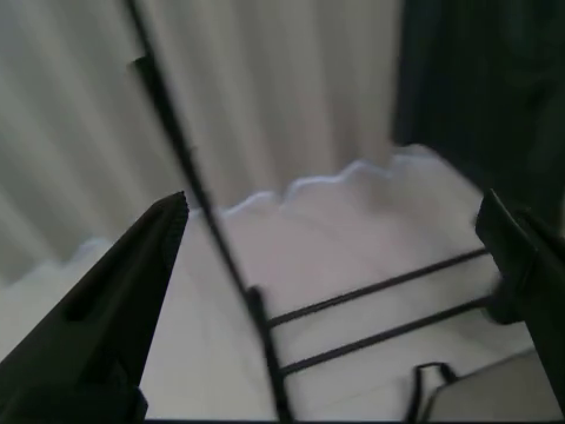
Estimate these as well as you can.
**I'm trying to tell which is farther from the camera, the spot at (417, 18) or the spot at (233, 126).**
the spot at (233, 126)

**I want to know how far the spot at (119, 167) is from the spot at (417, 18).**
925 millimetres

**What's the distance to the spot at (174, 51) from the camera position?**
1050 millimetres

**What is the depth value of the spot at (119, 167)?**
1187 millimetres

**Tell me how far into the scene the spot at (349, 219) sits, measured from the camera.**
1240 millimetres

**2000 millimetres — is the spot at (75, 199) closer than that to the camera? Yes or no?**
yes

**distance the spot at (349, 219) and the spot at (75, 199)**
877 millimetres

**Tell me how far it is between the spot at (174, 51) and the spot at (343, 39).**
486 millimetres

